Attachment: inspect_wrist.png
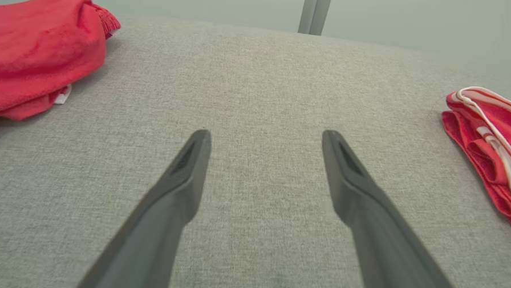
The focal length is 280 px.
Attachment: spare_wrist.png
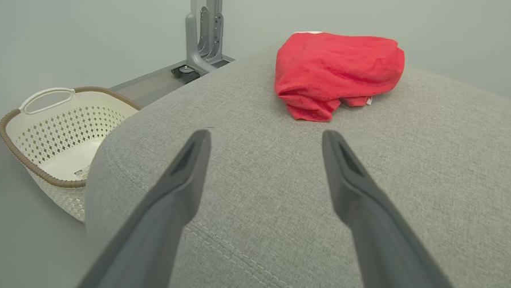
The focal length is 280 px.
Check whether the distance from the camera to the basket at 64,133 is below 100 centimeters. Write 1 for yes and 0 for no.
1
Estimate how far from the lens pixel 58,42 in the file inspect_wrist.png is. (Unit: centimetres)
Close to 21.1 centimeters.
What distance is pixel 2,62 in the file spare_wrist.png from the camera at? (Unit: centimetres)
It's 54.2 centimeters away.
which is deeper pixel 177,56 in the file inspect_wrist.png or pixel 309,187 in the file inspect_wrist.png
My answer is pixel 177,56 in the file inspect_wrist.png.
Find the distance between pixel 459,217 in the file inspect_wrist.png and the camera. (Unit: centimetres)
19.8 centimeters.
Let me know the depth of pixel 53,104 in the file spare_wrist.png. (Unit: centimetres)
Around 63.7 centimeters.
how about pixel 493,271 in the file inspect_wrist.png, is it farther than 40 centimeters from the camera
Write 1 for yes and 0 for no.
0
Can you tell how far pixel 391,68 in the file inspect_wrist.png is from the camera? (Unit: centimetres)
I'd estimate 35.2 centimeters.
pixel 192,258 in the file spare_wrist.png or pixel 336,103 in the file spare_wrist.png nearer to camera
pixel 192,258 in the file spare_wrist.png
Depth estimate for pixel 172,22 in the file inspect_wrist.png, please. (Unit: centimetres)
It's about 38.7 centimeters away.
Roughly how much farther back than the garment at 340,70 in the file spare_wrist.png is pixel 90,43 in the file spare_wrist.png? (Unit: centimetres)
36.1 centimeters farther.
